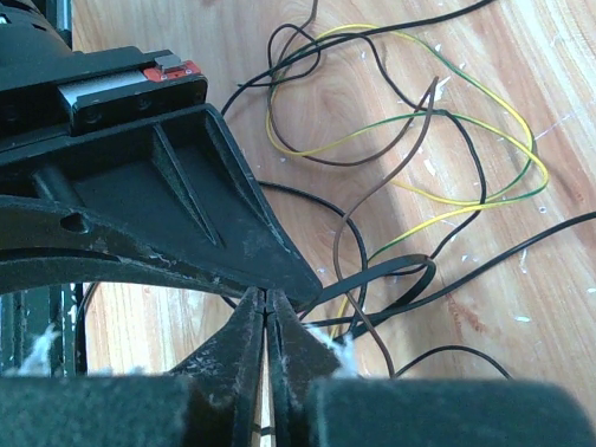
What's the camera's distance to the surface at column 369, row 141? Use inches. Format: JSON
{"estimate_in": 9.9}
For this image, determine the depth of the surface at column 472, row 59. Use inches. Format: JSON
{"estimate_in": 9.8}
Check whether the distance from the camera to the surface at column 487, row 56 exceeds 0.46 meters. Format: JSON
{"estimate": false}
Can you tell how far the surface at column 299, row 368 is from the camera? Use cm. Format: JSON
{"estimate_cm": 8.2}
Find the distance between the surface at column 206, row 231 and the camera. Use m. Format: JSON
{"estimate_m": 0.150}
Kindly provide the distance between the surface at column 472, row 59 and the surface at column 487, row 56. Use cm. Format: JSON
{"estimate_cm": 0.8}
